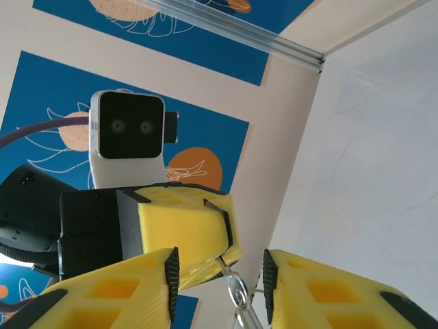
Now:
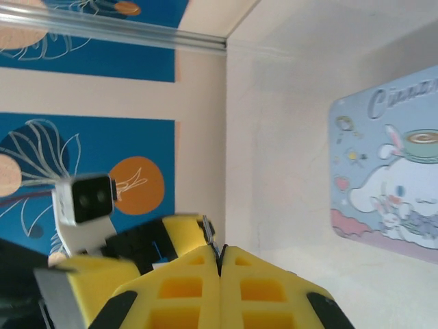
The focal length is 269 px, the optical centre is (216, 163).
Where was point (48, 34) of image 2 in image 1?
[158, 13]
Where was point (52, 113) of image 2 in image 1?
[141, 87]
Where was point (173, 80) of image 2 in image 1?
[259, 83]
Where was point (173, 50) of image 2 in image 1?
[267, 54]
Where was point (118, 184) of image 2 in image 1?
[179, 169]
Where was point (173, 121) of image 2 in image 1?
[247, 123]
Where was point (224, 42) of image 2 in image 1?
[320, 58]
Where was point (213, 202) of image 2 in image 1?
[262, 213]
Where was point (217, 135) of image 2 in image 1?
[286, 148]
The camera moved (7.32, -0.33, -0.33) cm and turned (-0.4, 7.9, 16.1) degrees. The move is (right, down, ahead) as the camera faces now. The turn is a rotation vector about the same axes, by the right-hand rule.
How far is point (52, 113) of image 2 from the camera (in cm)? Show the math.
In image 1: (141, 87)
Lens distortion: small
With the camera's turn undone = (141, 87) rotated by (0.4, -7.9, -16.1) degrees = (80, 111)
Disparity in x = 80 - 52 = 28 px
Pixels from centre = 80 - 216 = -136 px
Depth = (focal length · move right - pixels from centre · move ahead) / disparity = (269 · 7.32 - (-136) · (-0.33)) / 28 = (1969.08 - 44.88) / 28 = 1924.2 / 28 = 68.7 cm
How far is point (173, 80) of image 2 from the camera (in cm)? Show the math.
In image 1: (259, 83)
Lens distortion: small
With the camera's turn undone = (259, 83) rotated by (0.4, -7.9, -16.1) degrees = (198, 78)
Disparity in x = 198 - 173 = 25 px
Pixels from centre = 198 - 216 = -18 px
Depth = (focal length · move right - pixels from centre · move ahead) / disparity = (269 · 7.32 - (-18) · (-0.33)) / 25 = (1969.08 - 5.94) / 25 = 1963.14 / 25 = 78.5 cm
